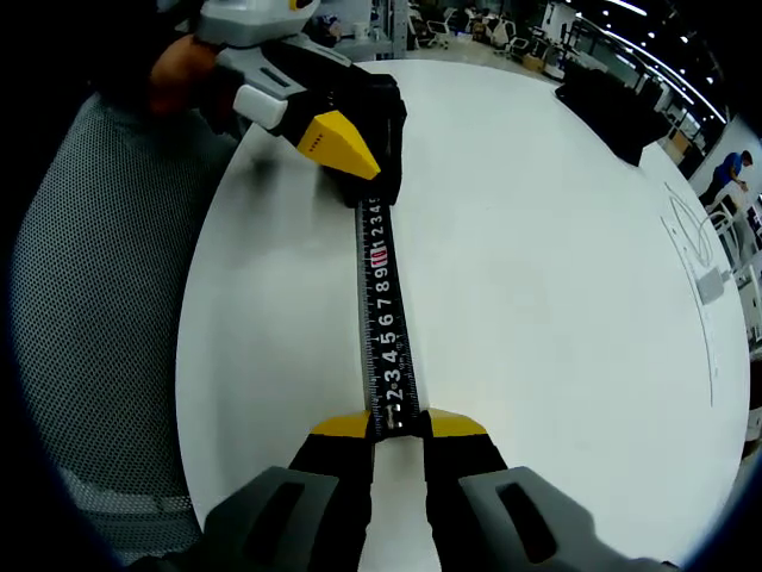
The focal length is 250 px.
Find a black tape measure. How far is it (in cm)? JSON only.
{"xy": [387, 360], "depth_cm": 12.6}
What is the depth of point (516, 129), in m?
0.237
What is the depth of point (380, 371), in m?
0.124
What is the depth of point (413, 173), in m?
0.196
